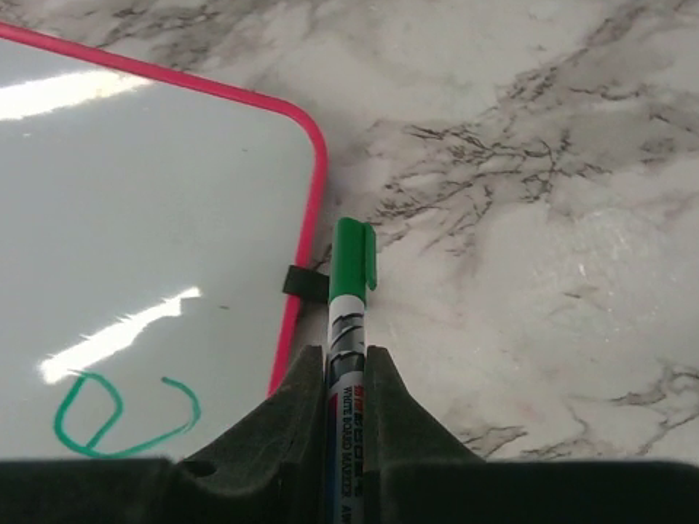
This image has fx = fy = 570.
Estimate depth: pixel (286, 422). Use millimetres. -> I'd estimate 97 millimetres.
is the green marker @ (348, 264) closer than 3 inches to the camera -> No
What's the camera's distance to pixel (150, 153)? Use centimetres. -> Around 24.7 centimetres.
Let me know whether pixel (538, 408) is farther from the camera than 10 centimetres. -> Yes
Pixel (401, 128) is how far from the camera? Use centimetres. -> Looks like 28.8 centimetres.
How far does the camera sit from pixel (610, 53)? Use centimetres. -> 26.1 centimetres.
